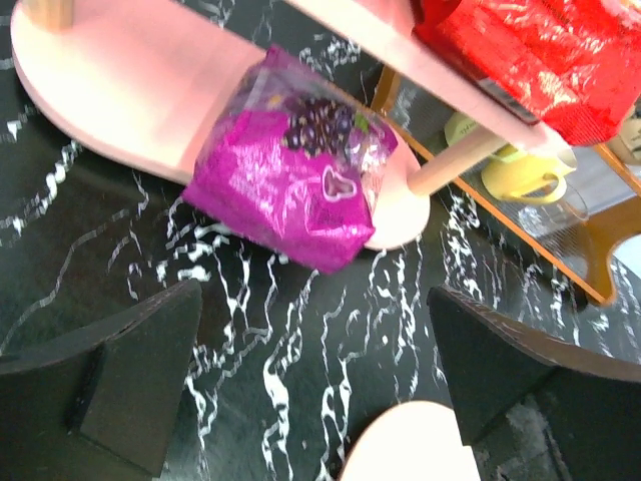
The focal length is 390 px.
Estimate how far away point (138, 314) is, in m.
0.106
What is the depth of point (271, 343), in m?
0.299
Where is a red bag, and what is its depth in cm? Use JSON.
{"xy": [559, 60], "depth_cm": 18.1}
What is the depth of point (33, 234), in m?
0.240
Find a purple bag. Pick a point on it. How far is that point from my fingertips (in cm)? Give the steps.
Where the fingertips would meet: pixel (316, 294), depth ≈ 14.9 cm
Purple bag: pixel (290, 154), depth ≈ 25.3 cm
Ahead = object depth − fingertip depth = 25.3 − 14.9 = 10.4 cm
Right of the fingertips ≈ -1.8 cm
Down from the fingertips ≈ -7.7 cm
Straight-line distance = √(ahead² + right² + down²) = √(10.4² + (-1.8)² + (-7.7)²) = 13.1 cm
